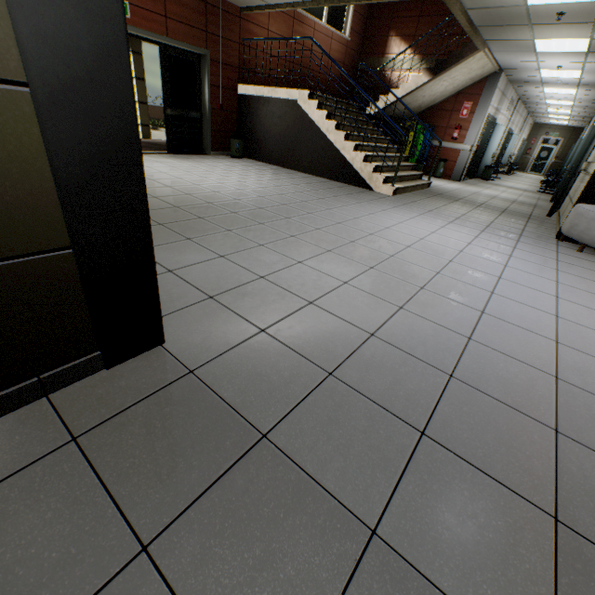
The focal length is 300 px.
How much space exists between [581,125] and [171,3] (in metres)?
25.7

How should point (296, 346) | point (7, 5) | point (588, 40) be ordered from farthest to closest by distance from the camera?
point (588, 40) > point (296, 346) > point (7, 5)

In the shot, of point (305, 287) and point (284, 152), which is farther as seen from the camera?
point (284, 152)

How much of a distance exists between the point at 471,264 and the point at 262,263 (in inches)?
93.8

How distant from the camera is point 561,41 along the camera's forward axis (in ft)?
20.6

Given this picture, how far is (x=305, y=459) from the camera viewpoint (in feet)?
3.81

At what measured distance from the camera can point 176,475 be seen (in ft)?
3.44

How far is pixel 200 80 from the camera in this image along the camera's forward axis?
7.44 metres

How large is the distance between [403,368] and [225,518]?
45.3 inches

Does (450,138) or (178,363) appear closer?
(178,363)

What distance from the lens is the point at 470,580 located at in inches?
35.6

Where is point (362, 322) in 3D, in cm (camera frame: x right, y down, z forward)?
(44, 17, 205)

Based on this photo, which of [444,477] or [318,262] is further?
[318,262]

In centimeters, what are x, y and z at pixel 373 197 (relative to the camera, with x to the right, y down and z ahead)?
(154, -203, 604)

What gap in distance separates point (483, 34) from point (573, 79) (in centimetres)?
495

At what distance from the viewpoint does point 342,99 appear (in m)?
11.6

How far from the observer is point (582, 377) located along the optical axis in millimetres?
1836

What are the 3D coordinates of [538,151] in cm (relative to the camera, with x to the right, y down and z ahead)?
(1813, -1101, 2236)

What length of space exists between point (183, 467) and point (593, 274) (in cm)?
483

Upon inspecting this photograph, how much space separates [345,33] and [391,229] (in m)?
10.4

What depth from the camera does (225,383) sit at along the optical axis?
1.43m

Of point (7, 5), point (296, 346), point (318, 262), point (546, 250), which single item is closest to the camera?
point (7, 5)

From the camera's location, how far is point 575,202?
15.7ft
